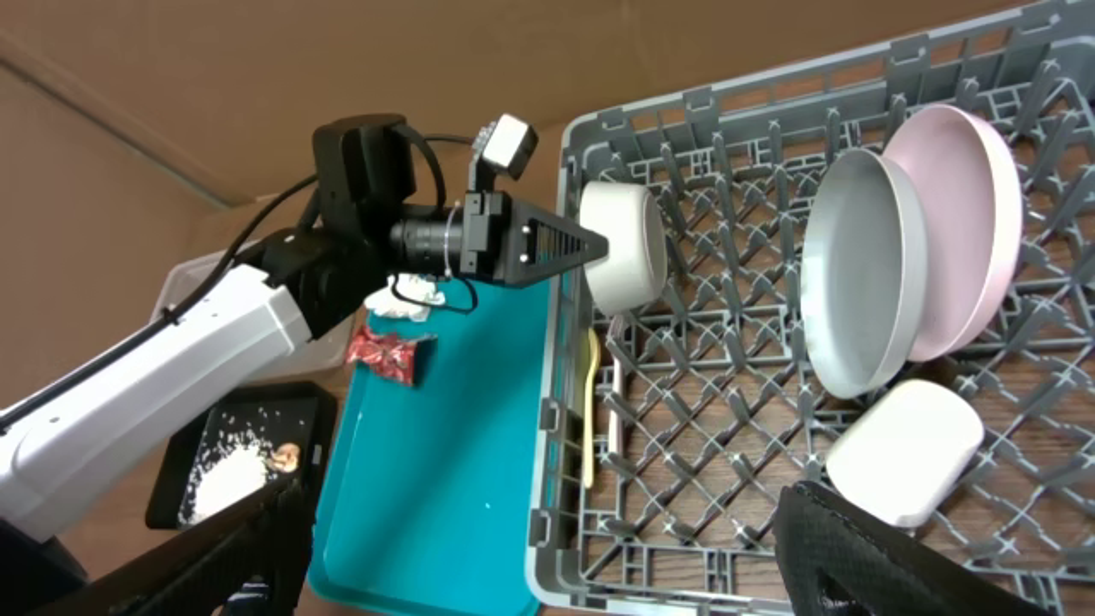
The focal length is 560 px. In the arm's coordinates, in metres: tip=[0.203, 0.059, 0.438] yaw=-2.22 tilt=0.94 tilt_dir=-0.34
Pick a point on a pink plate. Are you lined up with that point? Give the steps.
Pink plate: at (952, 154)
Where the gripper would land, going straight down: (750, 562)
Offset right in the picture ≈ 0.184 m
Offset up in the picture ≈ 0.257 m
Picture right, in the arm's axes = (cos(yaw), sin(yaw)) = (cos(-2.22), sin(-2.22)) = (-0.605, -0.797)
Picture up, in the arm's axes = (-sin(yaw), cos(yaw)) = (0.797, -0.605)
Move = offset right · picture right + offset up · picture up = 0.184 · (-0.605, -0.797) + 0.257 · (0.797, -0.605) = (0.094, -0.302) m
New position = tip + move = (0.203, 0.059) + (0.094, -0.302) = (0.297, -0.243) m
Length of the move = √(0.094² + (-0.302)²) = 0.316 m
Lined up (within 0.02 m)? 0.316 ≥ 0.02, so no
